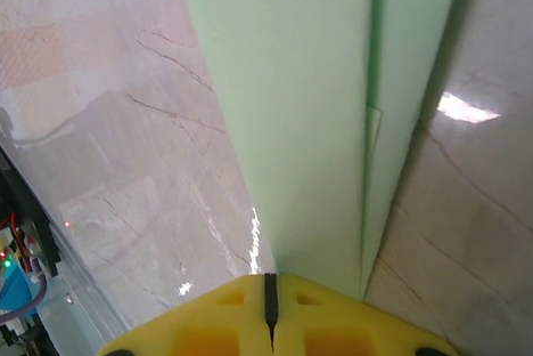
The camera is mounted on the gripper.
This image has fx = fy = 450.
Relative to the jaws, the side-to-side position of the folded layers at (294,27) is 0.003 meters to the right.
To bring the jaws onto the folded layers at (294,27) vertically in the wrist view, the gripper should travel 0.057 meters up.
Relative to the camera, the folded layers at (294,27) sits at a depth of 0.066 meters.
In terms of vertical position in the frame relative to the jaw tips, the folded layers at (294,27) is further up.
